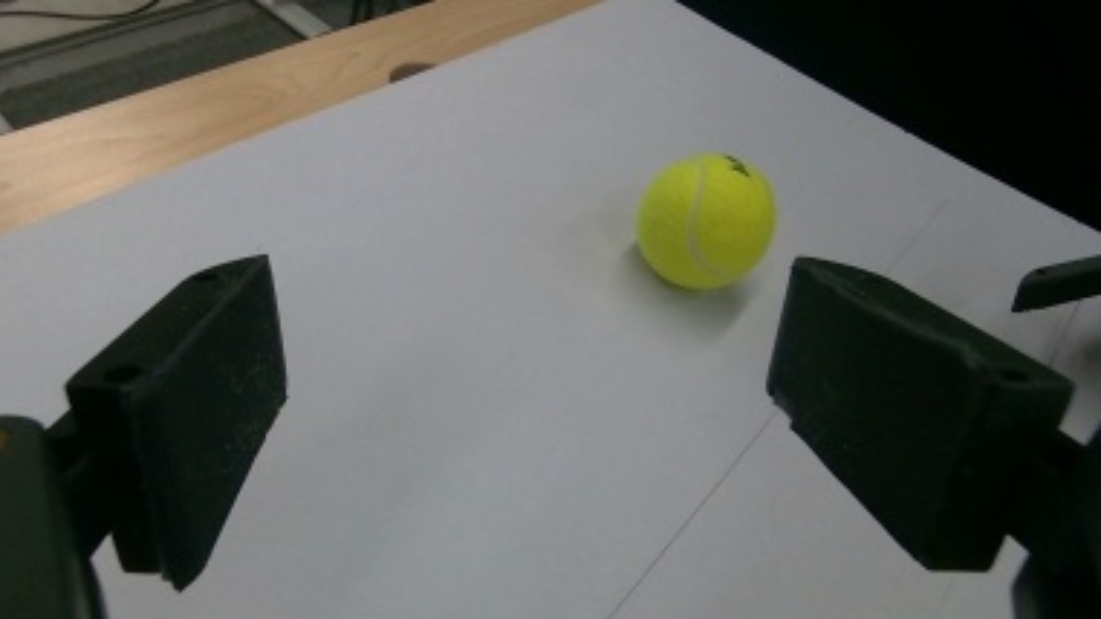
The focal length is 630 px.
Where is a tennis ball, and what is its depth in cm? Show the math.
Location: (706, 215)
Edges: (637, 221), (775, 221)
Size in the image = 775 - 637 = 138 px
True size ≈ 6.3 cm
Depth = focal length · true size / size in the image = 630 · 6.3 / 138 = 28.8 cm
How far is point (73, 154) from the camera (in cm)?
35.6
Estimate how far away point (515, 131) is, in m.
0.395
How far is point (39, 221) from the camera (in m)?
0.295
